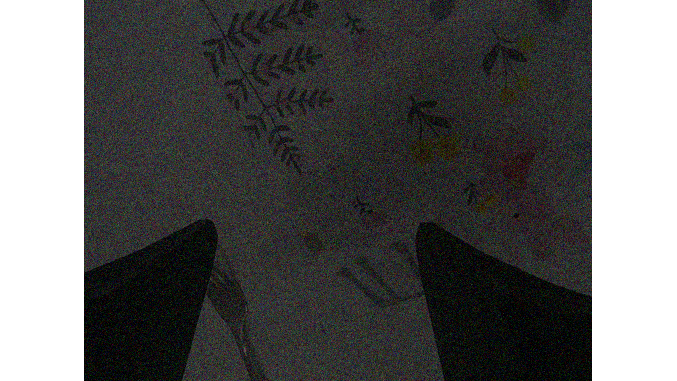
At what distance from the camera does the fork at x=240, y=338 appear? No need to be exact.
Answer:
28 centimetres
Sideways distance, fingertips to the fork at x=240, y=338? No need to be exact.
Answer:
left: 6 centimetres
